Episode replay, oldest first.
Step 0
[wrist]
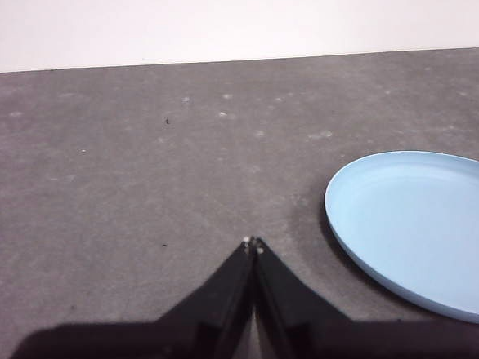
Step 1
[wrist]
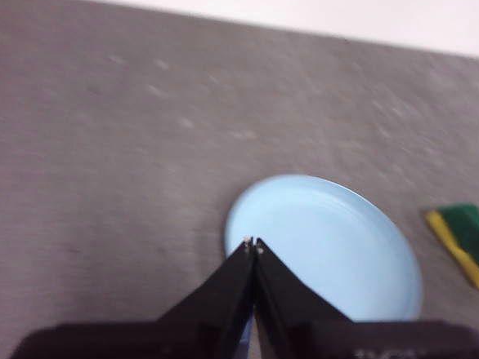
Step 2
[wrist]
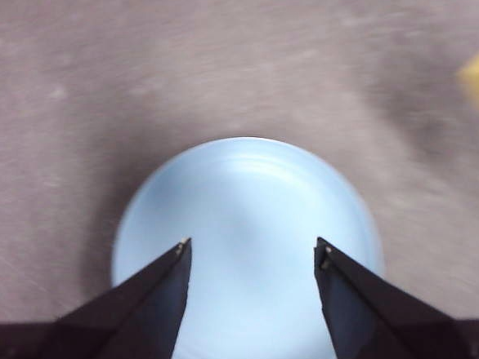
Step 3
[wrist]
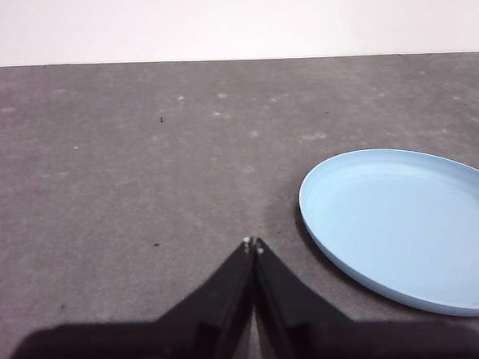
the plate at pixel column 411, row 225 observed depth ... 31.2 cm
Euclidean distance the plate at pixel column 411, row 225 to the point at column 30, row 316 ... 29.1 cm
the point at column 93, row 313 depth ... 24.2 cm
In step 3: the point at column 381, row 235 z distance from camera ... 30.2 cm
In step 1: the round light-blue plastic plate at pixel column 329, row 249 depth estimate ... 38.9 cm
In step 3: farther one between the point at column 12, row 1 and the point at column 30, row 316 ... the point at column 12, row 1
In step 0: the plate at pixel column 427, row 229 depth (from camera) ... 30.4 cm
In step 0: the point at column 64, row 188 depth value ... 36.7 cm
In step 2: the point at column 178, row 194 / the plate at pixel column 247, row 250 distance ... 7.2 cm
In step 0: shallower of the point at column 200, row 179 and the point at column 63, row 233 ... the point at column 63, row 233
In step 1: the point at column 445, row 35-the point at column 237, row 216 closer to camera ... the point at column 237, row 216
